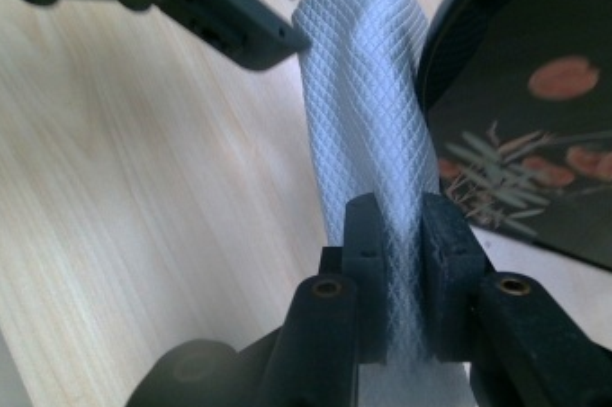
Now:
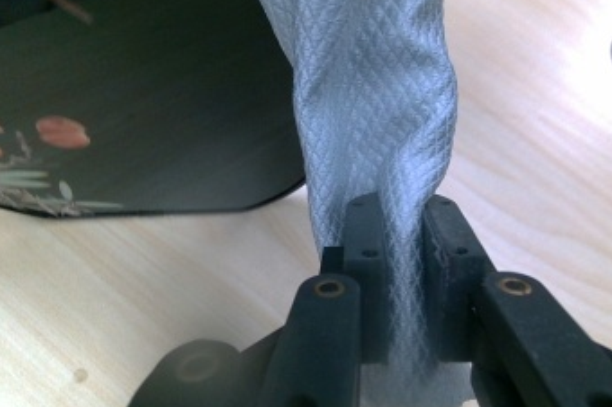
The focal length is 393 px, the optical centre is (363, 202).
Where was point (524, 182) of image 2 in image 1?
out of view
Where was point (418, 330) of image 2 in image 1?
moved
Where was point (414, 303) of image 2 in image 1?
moved
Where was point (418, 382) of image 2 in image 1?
moved
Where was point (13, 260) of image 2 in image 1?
hidden
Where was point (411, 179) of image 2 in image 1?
moved
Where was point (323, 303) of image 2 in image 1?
on the gripper
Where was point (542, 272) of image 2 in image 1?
out of view
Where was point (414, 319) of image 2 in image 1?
moved
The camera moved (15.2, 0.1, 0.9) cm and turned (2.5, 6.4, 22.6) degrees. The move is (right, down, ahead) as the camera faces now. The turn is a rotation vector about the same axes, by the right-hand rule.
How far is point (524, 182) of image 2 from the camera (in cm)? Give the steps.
Same point in image 1: out of view, so can't triangulate
Depth ≈ 24.0 cm
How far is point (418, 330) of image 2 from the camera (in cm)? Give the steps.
Same point in image 1: it moved, so can't triangulate
Depth ≈ 8.9 cm
